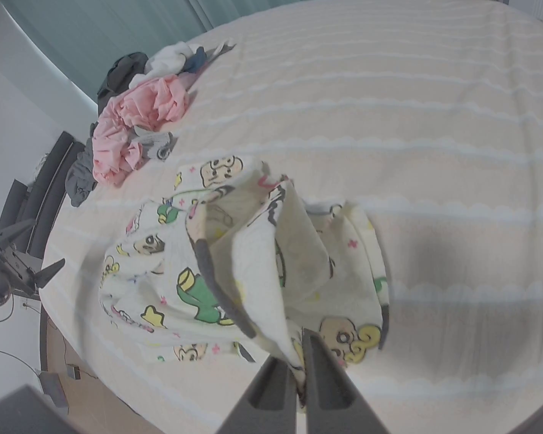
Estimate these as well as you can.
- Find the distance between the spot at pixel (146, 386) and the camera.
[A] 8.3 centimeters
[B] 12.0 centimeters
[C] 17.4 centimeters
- C
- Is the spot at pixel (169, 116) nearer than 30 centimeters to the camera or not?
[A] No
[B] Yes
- A
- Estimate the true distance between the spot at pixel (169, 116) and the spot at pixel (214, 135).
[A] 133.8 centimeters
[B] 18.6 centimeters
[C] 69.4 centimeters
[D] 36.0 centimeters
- B
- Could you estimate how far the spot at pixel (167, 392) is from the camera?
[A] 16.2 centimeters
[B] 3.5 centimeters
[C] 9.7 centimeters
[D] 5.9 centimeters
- A
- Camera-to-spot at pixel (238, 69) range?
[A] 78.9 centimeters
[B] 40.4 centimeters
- B
